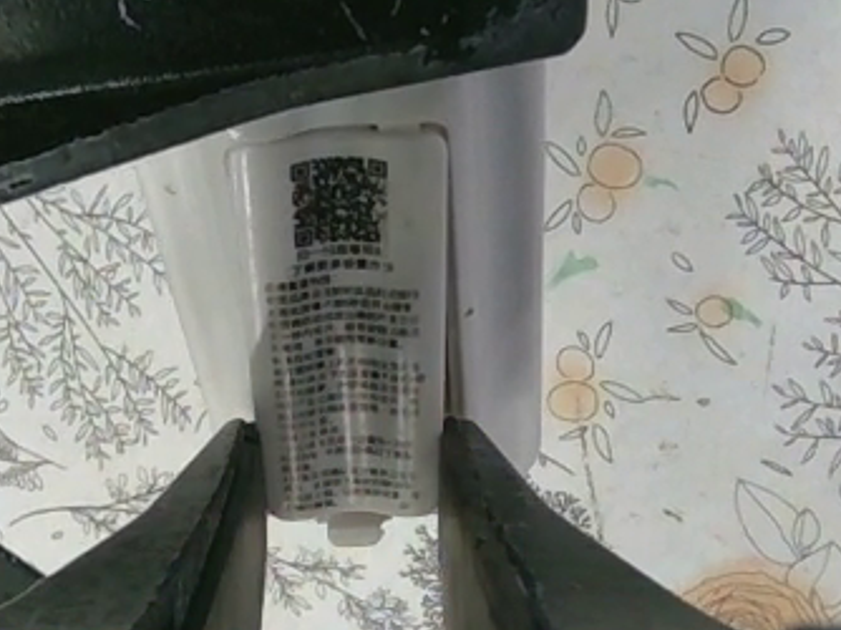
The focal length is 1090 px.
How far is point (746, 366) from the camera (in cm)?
26.7
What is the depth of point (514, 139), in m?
0.126
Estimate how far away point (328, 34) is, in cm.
9.7
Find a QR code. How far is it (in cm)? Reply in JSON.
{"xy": [336, 185], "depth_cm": 12.4}
